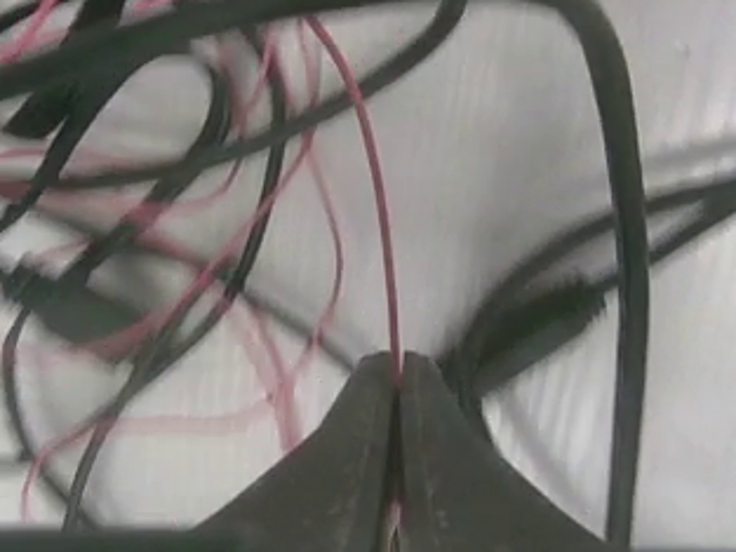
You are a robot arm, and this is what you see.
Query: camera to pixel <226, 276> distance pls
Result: Estimated at 22.8 cm.
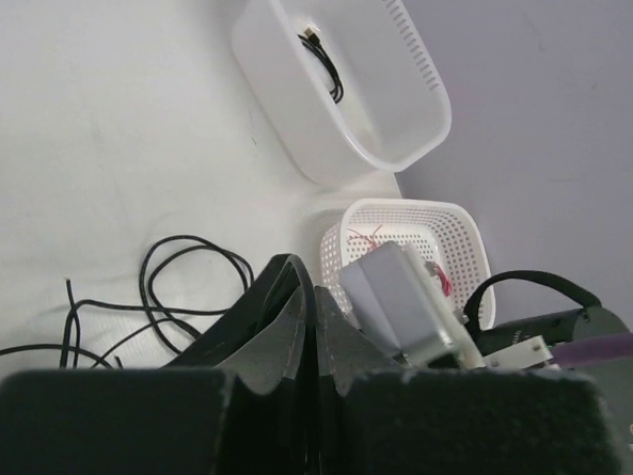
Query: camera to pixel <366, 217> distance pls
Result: Estimated at 68.0 cm.
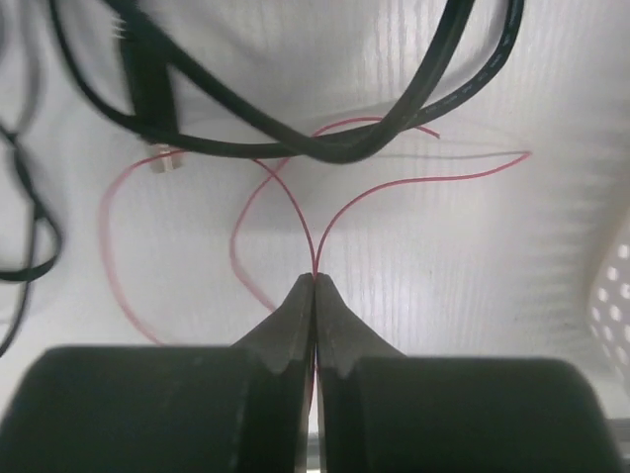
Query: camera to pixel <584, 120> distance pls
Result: Estimated at 14.6 cm.
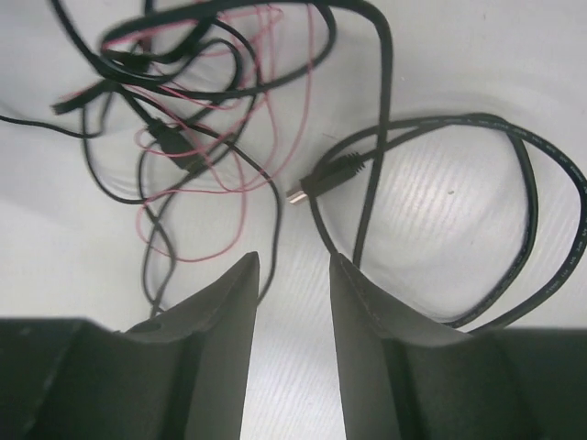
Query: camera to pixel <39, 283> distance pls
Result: Estimated at 29.3 cm.
